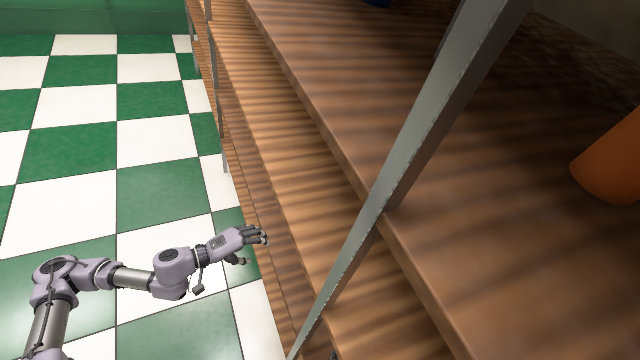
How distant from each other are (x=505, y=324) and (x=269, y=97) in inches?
41.57

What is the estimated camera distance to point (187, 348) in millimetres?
1555

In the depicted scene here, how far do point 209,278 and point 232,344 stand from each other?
0.422 m

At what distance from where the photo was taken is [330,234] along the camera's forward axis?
78.3 cm

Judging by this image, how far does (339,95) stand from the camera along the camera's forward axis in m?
0.506

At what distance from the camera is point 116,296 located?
5.451ft

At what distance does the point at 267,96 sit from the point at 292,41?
21.93 inches

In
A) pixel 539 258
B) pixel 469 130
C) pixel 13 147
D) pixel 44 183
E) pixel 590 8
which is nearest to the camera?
pixel 539 258

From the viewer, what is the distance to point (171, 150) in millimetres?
2440

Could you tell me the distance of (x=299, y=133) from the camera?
3.391ft

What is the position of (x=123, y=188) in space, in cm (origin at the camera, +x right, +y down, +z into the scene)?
(-146.5, 6.3, 212.1)

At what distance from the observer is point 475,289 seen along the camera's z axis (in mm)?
306

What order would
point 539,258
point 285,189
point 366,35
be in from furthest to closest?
1. point 285,189
2. point 366,35
3. point 539,258

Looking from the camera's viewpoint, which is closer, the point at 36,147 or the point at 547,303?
the point at 547,303

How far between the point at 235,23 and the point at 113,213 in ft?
5.006

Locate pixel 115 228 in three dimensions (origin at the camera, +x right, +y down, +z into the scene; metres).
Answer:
(-1.377, 0.327, 1.916)

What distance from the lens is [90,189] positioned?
2.068 meters

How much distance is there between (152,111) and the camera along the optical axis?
270.9 cm

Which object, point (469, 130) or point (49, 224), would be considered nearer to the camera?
point (469, 130)

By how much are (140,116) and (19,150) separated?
86.4 centimetres

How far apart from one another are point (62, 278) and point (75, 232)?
4.882 feet

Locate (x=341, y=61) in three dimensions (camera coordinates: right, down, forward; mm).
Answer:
(45, -247, 592)

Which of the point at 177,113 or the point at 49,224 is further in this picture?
the point at 177,113
